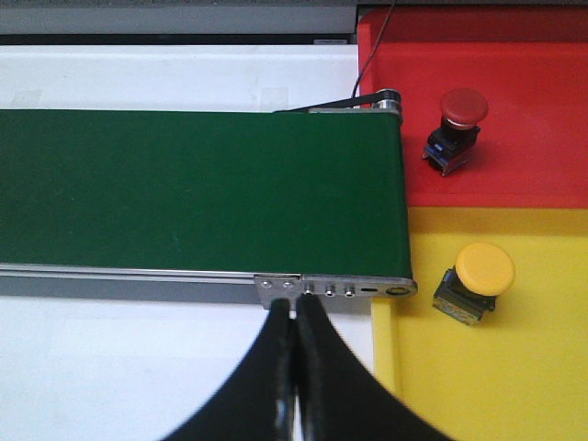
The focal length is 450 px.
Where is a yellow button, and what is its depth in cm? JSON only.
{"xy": [484, 266], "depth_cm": 30.2}
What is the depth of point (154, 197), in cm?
35.3
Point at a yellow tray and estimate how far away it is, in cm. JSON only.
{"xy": [505, 377], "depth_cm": 33.8}
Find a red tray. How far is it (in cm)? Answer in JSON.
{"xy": [521, 55], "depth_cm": 50.3}
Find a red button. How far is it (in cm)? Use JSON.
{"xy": [464, 106], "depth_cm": 37.1}
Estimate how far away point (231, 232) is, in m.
0.335
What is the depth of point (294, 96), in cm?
49.6
